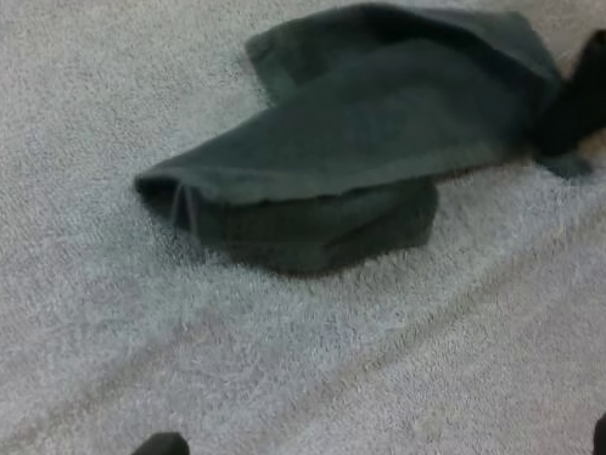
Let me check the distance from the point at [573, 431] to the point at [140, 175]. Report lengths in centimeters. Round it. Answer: approximately 24 centimeters
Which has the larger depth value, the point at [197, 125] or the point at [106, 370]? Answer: the point at [197, 125]
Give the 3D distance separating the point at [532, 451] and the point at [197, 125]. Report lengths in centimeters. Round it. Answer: approximately 23 centimeters
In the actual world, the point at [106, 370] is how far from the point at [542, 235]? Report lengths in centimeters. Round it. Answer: approximately 23 centimeters
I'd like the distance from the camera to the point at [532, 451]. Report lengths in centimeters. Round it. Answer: approximately 34 centimeters
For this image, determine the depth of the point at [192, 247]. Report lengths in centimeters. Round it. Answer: approximately 36 centimeters
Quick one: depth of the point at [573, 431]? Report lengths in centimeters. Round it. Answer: approximately 35 centimeters
